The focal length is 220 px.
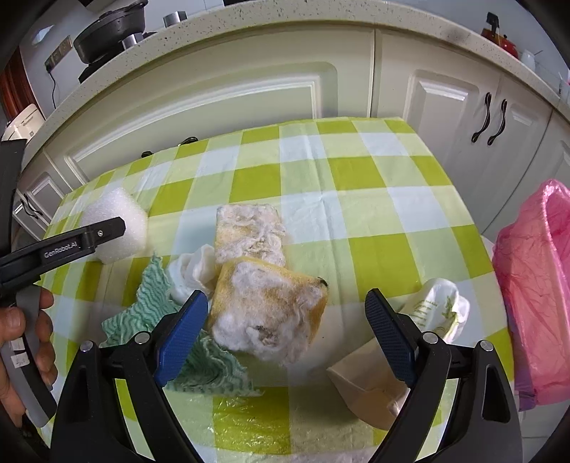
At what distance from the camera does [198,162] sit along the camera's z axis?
27.9 cm

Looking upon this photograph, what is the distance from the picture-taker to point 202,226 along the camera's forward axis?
211mm

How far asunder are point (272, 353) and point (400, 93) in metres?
0.39

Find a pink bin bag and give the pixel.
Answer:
[534,295]

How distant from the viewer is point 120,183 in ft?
0.97

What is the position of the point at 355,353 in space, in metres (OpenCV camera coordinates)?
(0.044, 0.075, 0.121)

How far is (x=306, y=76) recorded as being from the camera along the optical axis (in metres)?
0.26

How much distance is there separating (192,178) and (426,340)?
11.26 inches

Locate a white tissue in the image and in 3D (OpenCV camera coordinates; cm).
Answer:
[192, 270], at (-5.9, 2.2, 12.8)

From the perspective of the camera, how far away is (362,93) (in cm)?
27.6

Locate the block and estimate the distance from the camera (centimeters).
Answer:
(134, 226), 19.1 centimeters

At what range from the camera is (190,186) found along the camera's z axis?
9.88 inches

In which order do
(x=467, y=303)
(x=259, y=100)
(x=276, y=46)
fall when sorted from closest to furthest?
(x=467, y=303)
(x=276, y=46)
(x=259, y=100)

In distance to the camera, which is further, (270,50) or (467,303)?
(270,50)

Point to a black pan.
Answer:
[110,28]

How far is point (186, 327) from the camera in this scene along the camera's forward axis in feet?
0.28

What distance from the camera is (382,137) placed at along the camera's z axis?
264 millimetres

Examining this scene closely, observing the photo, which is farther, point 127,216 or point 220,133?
point 220,133

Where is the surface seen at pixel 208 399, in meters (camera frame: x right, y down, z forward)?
(-0.057, 0.120, 0.121)

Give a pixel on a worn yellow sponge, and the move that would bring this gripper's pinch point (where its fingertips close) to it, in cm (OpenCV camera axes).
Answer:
[267, 313], offset (-1.1, 0.6, -1.6)

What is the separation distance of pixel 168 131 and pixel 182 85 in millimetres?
94

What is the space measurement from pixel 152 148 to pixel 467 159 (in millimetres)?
679
